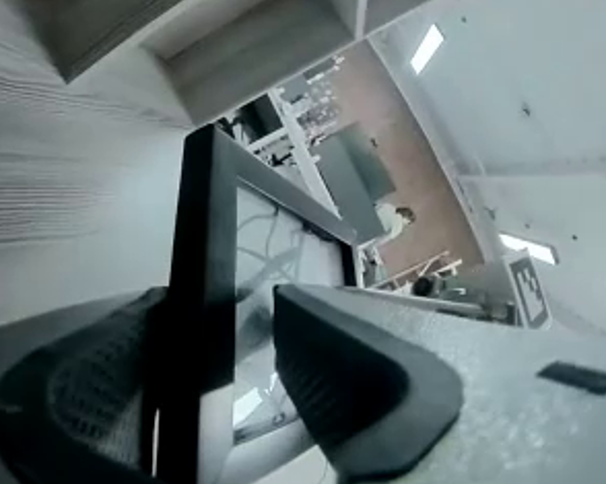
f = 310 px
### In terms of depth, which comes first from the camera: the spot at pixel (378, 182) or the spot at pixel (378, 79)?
spot at pixel (378, 182)

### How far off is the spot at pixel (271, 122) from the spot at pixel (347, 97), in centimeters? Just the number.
147

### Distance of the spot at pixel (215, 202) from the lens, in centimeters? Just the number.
10

